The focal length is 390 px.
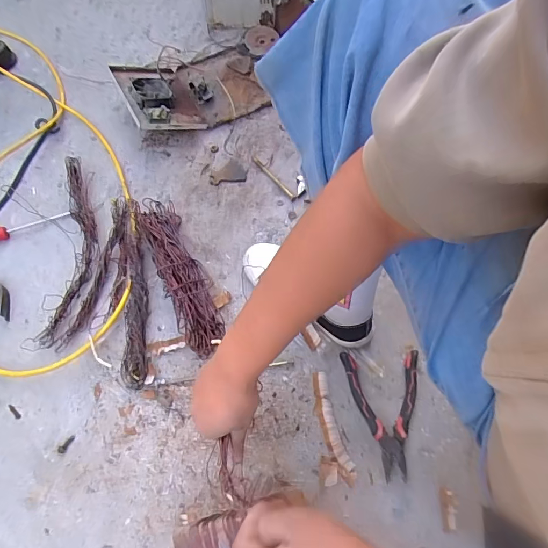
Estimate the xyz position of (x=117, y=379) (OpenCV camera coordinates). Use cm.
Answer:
(-24.9, 16.8, 62.0)

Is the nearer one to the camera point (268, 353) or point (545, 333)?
point (545, 333)

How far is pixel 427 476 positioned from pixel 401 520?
0.07 meters

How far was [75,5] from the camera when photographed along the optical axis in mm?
1018

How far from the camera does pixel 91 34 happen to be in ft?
3.22

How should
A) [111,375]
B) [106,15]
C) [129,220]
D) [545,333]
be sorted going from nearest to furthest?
[545,333] → [111,375] → [129,220] → [106,15]

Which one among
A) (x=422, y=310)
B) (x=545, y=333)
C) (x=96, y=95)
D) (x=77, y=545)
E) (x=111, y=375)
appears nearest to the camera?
(x=545, y=333)

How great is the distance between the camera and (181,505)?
546 millimetres

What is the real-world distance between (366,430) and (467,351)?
0.30 m

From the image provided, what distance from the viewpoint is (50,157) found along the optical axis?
2.667 feet

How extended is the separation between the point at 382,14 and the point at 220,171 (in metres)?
0.57

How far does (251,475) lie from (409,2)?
0.57 metres

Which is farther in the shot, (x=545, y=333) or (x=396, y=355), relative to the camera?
(x=396, y=355)

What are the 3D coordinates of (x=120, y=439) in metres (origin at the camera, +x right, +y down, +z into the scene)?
(-0.231, 0.249, 0.583)

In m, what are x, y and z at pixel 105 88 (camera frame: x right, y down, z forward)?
(-0.391, -0.430, 0.900)

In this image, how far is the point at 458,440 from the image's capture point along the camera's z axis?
0.57 meters

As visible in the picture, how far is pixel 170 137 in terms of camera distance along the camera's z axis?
2.756 feet

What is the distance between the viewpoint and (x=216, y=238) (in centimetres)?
73.6

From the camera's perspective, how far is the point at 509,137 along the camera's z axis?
0.18 meters

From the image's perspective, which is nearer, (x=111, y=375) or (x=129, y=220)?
(x=111, y=375)

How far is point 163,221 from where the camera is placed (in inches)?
27.41

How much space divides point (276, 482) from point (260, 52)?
0.93 meters

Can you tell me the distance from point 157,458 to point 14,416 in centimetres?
23.1
